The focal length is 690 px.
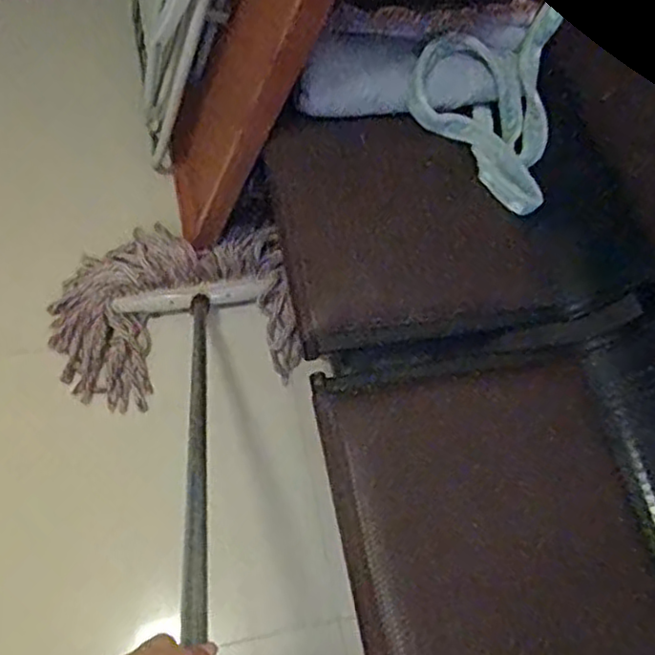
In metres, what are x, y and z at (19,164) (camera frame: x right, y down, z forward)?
(-0.832, -0.440, 1.872)

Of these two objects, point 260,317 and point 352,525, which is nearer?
point 352,525

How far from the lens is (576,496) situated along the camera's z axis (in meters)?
1.02

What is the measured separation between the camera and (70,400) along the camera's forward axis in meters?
1.40

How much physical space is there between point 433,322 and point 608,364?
28.6cm

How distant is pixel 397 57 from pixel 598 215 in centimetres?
45.5

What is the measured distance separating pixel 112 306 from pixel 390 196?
2.059 feet

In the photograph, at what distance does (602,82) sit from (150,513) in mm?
1153

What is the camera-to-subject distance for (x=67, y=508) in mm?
1345

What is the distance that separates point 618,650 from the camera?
3.041 ft

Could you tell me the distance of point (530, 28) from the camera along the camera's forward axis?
1.27m

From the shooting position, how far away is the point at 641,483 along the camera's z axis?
3.386 ft

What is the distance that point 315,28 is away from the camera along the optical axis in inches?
41.12

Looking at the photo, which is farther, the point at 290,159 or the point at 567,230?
the point at 290,159

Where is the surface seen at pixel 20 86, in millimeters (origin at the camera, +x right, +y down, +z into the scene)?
(-827, -649, 1866)

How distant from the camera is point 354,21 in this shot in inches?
48.61

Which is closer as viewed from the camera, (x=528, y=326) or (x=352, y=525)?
(x=352, y=525)

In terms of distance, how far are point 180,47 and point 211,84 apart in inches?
4.41

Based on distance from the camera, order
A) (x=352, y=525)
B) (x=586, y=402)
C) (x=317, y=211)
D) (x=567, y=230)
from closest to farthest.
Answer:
(x=352, y=525)
(x=586, y=402)
(x=567, y=230)
(x=317, y=211)

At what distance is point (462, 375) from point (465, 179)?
403mm

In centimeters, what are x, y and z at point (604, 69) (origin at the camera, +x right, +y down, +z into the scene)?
(48.8, -45.4, 121.9)

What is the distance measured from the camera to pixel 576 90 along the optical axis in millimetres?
1257

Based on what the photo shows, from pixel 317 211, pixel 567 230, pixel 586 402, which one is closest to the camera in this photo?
pixel 586 402
